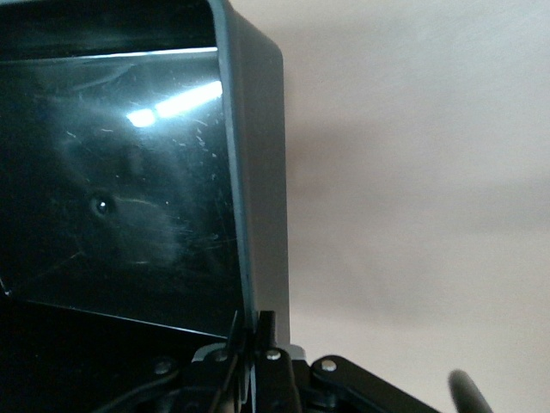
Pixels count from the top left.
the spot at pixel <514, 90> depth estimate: 226mm
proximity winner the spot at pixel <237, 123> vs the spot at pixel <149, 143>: the spot at pixel <237, 123>
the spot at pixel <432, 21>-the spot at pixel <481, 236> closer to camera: the spot at pixel <432, 21>
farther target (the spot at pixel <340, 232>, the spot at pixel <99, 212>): the spot at pixel <340, 232>
